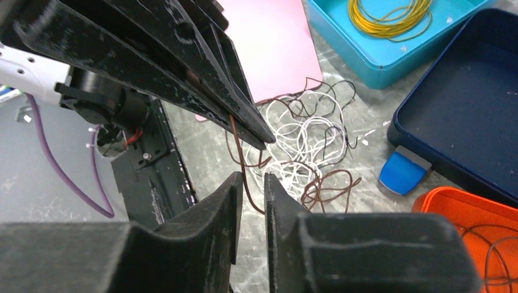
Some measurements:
Suppose the yellow coil is slid to the right in the camera's view while the gripper stays still. Relative to the gripper, is the yellow coil moving toward it or away from it? away from it
If an object at the centre and the yellow coil were listed from right to left, would the yellow coil be listed after or before the centre object? before
